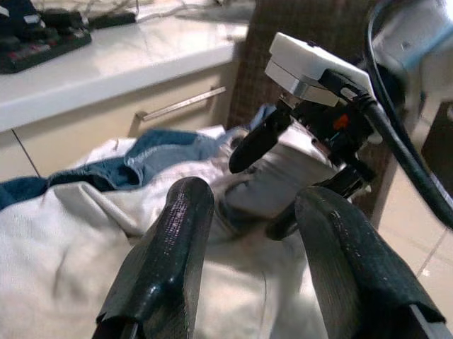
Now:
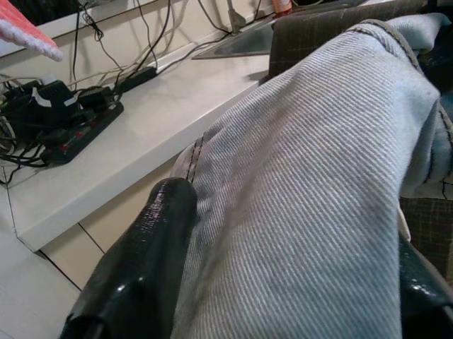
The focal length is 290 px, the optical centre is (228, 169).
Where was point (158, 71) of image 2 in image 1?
[137, 19]
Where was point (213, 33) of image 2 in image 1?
[203, 1]
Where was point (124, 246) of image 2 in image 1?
on the gripper
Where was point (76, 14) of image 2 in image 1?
out of view
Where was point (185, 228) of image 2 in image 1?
on the gripper
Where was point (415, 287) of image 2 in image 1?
on the gripper
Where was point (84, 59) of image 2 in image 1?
out of view
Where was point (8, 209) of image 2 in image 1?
out of view
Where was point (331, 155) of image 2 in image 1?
out of view
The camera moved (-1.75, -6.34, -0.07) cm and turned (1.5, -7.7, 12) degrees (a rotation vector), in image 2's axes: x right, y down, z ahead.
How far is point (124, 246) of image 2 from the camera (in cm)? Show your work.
Match in image 1: it moves with the camera, so can't triangulate
Estimated depth ≈ 6.5 cm
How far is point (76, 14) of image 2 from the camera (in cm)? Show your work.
Match in image 1: out of view, so can't triangulate
Estimated depth ≈ 79.1 cm
